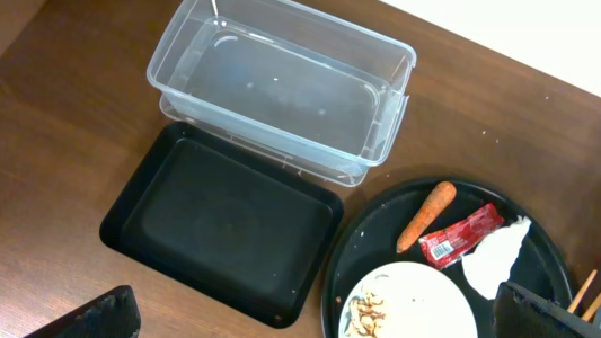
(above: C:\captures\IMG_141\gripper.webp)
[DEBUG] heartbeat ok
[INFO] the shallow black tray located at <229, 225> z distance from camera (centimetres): 51
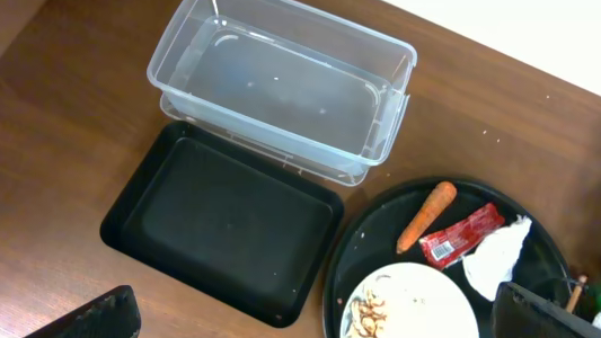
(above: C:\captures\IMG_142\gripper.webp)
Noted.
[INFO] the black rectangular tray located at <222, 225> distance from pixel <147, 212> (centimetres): 10
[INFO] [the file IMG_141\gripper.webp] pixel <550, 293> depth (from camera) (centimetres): 51
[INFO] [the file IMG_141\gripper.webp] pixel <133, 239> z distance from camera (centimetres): 50
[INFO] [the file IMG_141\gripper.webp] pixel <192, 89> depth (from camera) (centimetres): 57
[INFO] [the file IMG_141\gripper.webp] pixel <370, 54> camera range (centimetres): 54
